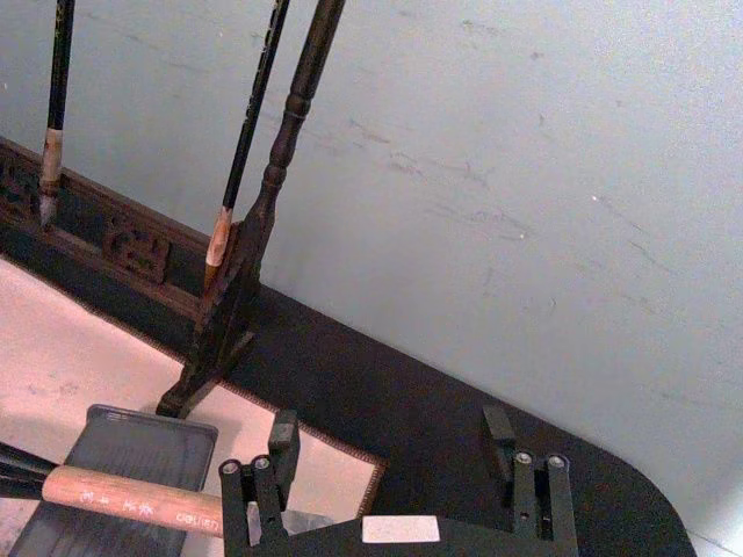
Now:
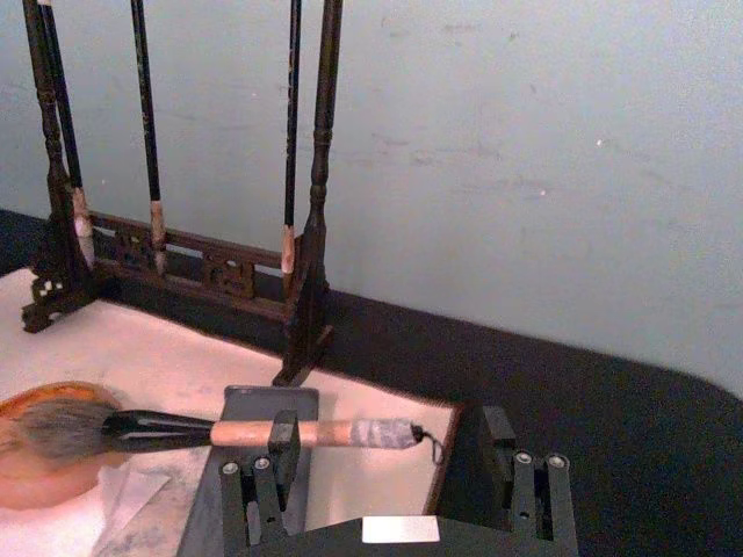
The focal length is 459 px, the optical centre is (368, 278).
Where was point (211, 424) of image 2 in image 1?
[50, 468]
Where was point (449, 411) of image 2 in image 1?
[371, 468]
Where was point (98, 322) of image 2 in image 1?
out of view
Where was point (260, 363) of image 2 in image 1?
[152, 363]
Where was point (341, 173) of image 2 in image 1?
[304, 155]
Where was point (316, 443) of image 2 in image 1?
[197, 531]
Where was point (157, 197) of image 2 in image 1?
[57, 126]
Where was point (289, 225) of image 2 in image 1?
[228, 207]
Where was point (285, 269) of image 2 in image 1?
[210, 260]
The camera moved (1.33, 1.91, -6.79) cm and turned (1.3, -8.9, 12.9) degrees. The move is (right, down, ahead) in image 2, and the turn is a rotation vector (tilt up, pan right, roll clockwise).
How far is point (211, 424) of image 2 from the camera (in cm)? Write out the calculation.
Match in image 1: (50, 468)
Lens distortion: small
Corrected for the turn = (50, 468) rotated by (-1.3, 8.9, -12.9) degrees = (189, 519)
Shift in y = 519 − 424 = 95 px
Pixels from centre = 519 − 278 = 241 px
Depth = (focal length × move down − pixels from centre × move ahead) / shift = (459 × 1.91 − 241 × (-6.79)) / 95 = (876.69 − (-1636.39)) / 95 = 2513.08 / 95 = 26.5 cm
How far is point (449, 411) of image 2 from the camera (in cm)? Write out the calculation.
Match in image 1: (371, 468)
Lens distortion: small
Corrected for the turn = (371, 468) rotated by (-1.3, 8.9, -12.9) degrees = (488, 471)
Shift in y = 471 − 411 = 60 px
Pixels from centre = 471 − 278 = 193 px
Depth = (focal length × move down − pixels from centre × move ahead) / shift = (459 × 1.91 − 193 × (-6.79)) / 60 = (876.69 − (-1310.47)) / 60 = 2187.16 / 60 = 36.5 cm
